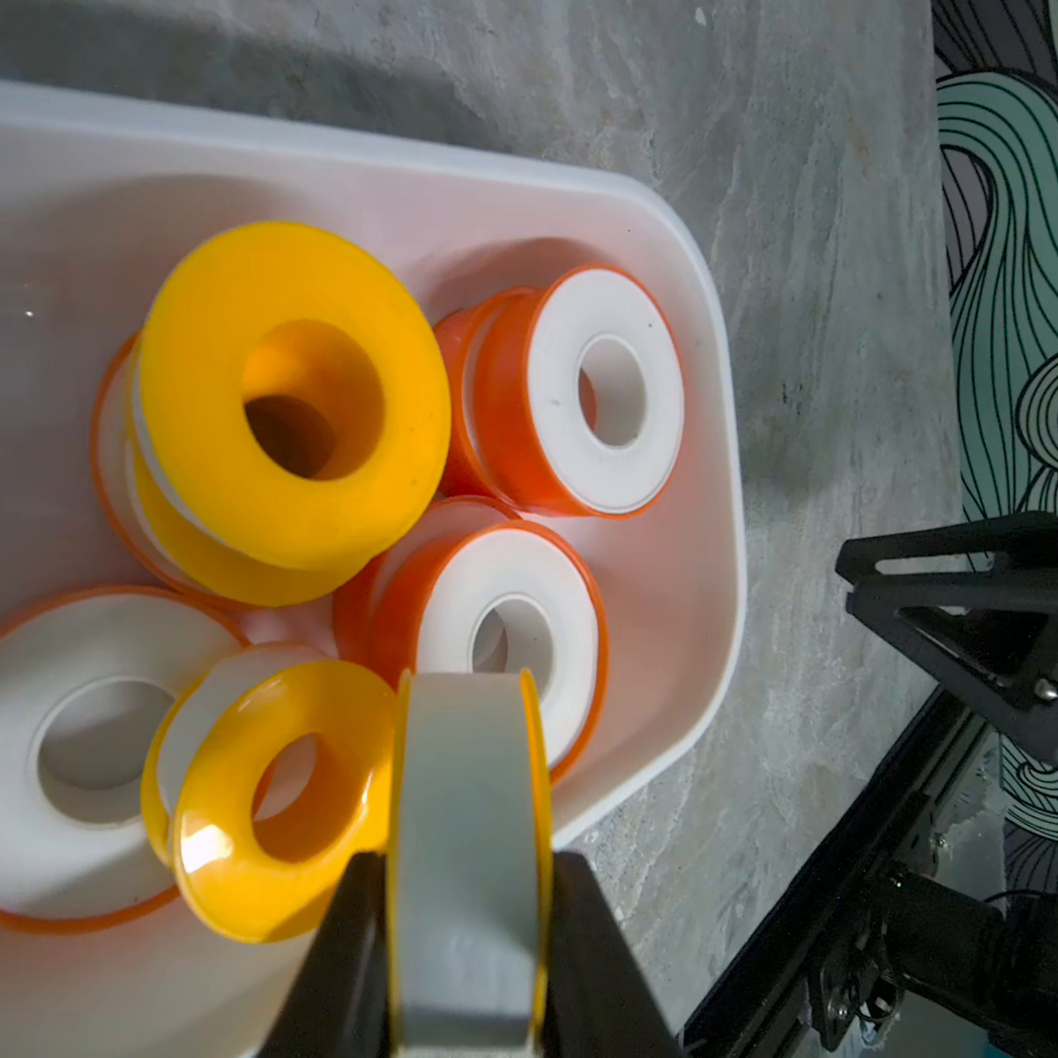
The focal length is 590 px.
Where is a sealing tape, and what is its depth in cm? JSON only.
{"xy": [290, 521], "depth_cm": 11.0}
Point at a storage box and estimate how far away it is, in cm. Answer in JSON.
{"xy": [181, 148], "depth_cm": 10.8}
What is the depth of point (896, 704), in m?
0.439
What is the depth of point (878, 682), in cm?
42.0
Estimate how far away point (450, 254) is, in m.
0.175
